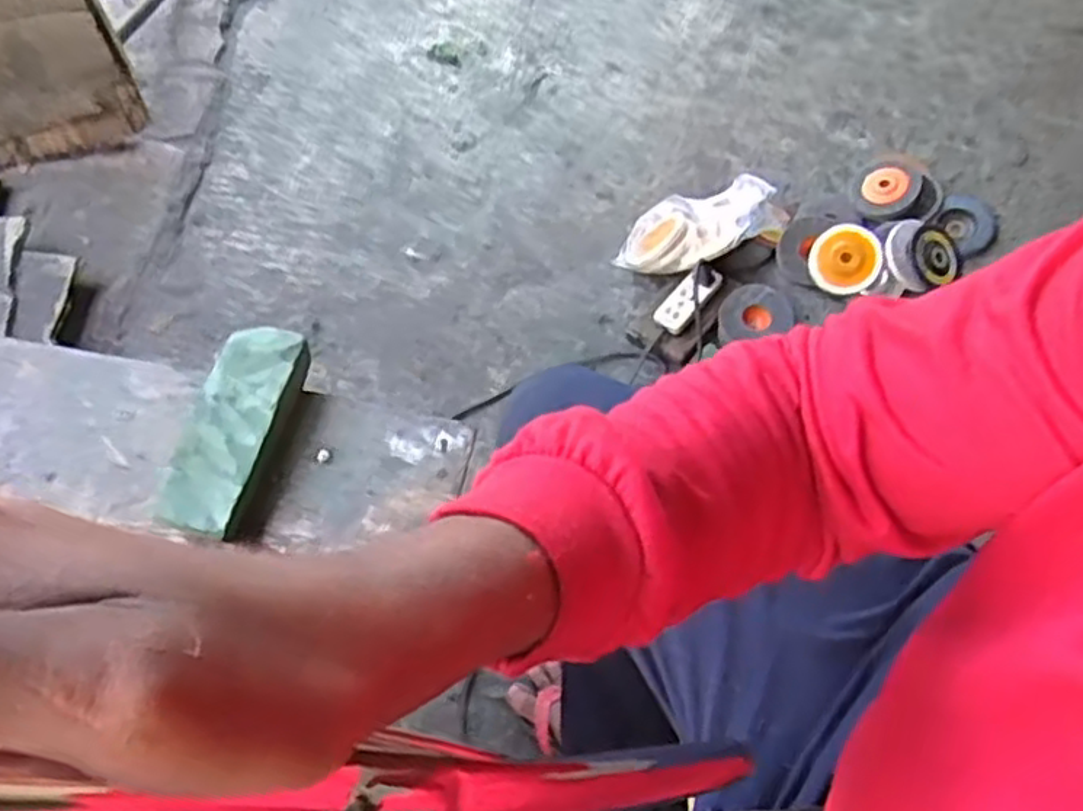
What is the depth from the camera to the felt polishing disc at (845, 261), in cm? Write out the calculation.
Edges: (806, 261), (883, 261)
Actual span parallel to the image plane ≈ 10.9 cm
Apparent span = 883 - 806 = 77 px
Focal length ≈ 870 px
Distance from the camera = focal length × actual span / apparent span = 870 × 10.9 / 77 = 123.2 cm
